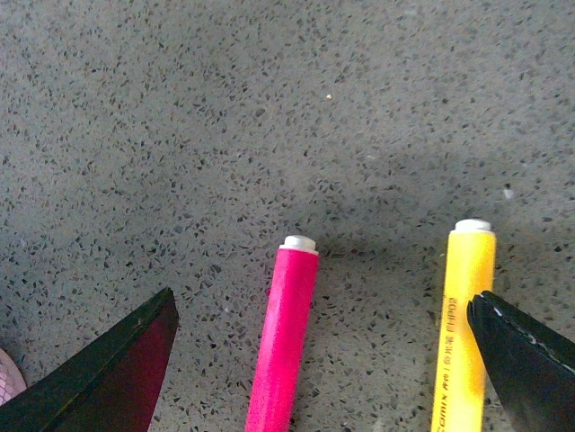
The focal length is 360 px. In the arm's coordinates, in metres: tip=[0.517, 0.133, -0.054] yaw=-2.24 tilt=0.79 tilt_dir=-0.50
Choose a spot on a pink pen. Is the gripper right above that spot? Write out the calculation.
Pink pen: at (298, 260)
Spot straight below the gripper: (323, 303)
Error right in the picture: about -0.008 m
Error up in the picture: about 0.014 m
Picture right, in the arm's axes = (cos(yaw), sin(yaw)) = (cos(-2.24), sin(-2.24)) = (-0.620, -0.784)
Picture up, in the arm's axes = (-sin(yaw), cos(yaw)) = (0.784, -0.620)
Move = error right * picture right + error up * picture up = -0.008 * (-0.620, -0.784) + 0.014 * (0.784, -0.620) = (0.016, -0.002) m
Goal = tip + move = (0.517, 0.133) + (0.016, -0.002) = (0.533, 0.131) m
Length of the move = sqrt(0.016^2 + (-0.002)^2) = 0.016 m
Lined up (within 0.02 m)? 0.016 < 0.02, so yes
